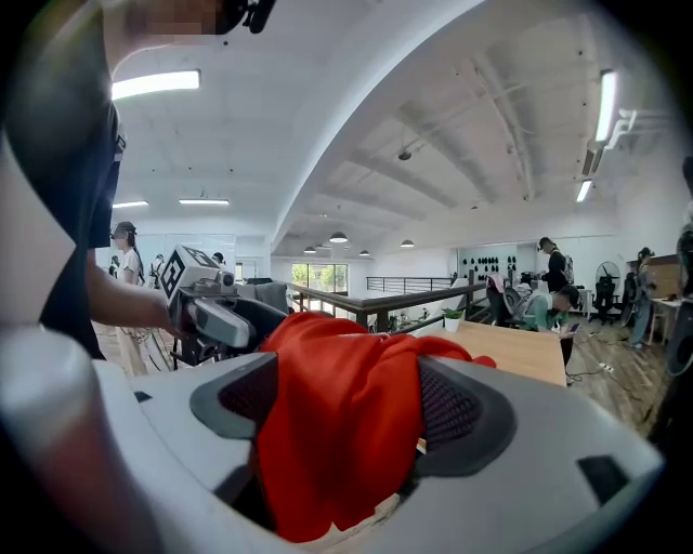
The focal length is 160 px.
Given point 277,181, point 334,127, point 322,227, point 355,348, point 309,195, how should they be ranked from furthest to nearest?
point 322,227, point 277,181, point 309,195, point 334,127, point 355,348

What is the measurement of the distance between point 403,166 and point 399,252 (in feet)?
12.78

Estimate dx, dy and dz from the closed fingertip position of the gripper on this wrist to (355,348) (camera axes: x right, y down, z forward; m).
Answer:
(0.015, 0.002, 0.011)

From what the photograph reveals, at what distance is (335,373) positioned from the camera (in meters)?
0.11

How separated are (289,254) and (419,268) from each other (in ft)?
17.89

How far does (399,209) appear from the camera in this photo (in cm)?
568.9

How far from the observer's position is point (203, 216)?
392.1cm

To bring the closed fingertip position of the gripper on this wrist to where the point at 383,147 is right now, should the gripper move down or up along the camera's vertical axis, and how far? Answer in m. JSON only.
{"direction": "up", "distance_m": 2.733}

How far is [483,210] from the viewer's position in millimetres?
4802

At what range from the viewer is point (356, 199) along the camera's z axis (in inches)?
191.87

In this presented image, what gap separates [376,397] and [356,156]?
411.2cm

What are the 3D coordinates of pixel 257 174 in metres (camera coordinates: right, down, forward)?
(-2.251, -2.605, 3.531)

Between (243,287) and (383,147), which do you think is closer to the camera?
(243,287)

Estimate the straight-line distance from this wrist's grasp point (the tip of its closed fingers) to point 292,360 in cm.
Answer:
4.2

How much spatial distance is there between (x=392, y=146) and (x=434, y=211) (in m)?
4.01

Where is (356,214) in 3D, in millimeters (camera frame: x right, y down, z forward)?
(448, -2303, 5937)

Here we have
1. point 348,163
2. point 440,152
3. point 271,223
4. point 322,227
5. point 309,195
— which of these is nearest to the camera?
point 309,195

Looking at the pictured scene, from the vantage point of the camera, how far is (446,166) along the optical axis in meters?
3.16

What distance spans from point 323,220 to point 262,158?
328.4cm

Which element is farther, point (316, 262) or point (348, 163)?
point (316, 262)

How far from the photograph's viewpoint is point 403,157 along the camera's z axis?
209.8 cm

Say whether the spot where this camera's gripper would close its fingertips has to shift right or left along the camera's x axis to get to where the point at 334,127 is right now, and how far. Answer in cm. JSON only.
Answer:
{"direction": "left", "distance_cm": 8.0}

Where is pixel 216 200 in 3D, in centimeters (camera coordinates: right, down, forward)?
(-301.6, -176.6, 306.3)

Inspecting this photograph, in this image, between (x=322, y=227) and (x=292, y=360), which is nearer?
(x=292, y=360)

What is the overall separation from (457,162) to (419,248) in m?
3.98

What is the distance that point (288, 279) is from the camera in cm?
643.2

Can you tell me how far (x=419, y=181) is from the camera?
4.01 metres
